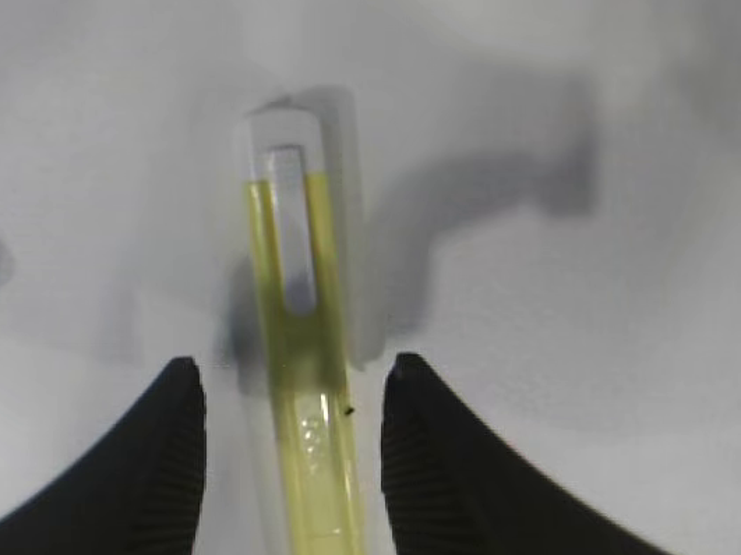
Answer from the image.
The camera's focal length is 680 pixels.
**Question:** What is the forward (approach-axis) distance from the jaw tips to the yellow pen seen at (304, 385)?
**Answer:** 1.2 cm

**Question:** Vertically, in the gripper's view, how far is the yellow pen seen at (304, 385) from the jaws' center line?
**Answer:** 1.1 cm down

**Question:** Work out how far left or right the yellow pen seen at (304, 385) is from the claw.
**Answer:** 0.3 cm to the right

